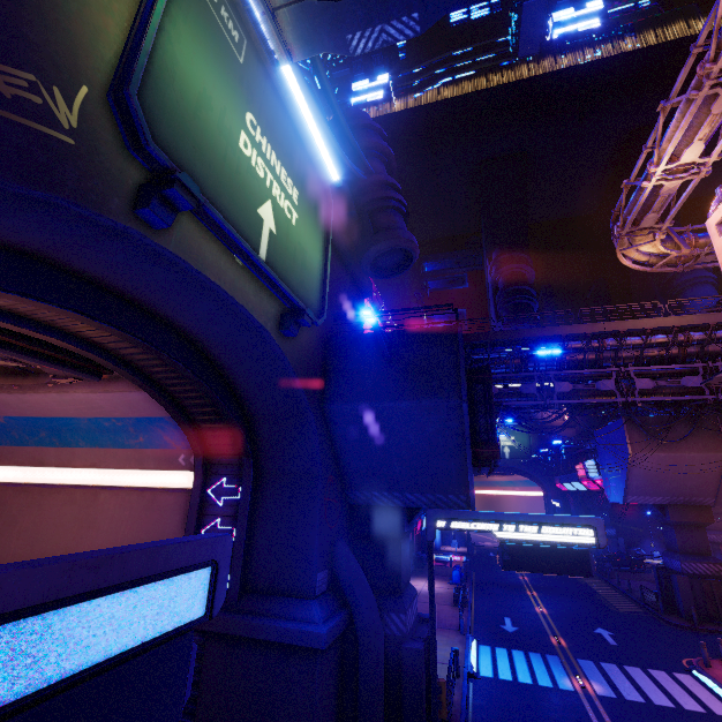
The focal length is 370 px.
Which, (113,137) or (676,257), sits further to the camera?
(676,257)

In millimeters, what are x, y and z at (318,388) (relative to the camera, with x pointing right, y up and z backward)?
(-1509, -966, -13184)

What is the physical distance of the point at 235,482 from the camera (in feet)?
44.9

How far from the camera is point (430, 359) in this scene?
1284 cm

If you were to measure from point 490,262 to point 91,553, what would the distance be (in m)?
74.3

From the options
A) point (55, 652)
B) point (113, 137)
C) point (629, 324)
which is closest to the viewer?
point (55, 652)

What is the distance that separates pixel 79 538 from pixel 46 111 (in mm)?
16240

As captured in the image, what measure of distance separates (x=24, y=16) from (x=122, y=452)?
570 inches

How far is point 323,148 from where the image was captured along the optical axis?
38.6 feet

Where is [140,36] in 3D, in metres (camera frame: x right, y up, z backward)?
(-3.44, 5.05, -5.69)

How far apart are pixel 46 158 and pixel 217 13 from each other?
5499 mm

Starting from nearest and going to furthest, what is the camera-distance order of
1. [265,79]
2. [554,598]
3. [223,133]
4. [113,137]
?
[113,137] → [223,133] → [265,79] → [554,598]

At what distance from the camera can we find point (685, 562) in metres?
26.9

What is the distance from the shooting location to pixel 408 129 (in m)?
71.3

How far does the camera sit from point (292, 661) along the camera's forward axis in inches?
430

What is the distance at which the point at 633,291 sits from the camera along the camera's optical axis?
6775cm

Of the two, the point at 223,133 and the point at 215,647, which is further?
the point at 215,647

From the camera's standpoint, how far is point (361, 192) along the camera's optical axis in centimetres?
1603

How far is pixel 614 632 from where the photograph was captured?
76.7 feet

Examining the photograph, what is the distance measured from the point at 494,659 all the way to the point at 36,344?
78.4 ft

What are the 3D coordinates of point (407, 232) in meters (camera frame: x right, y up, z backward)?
(1.92, 5.30, -15.18)

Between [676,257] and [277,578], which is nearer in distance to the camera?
[277,578]

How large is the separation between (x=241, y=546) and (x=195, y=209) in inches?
428
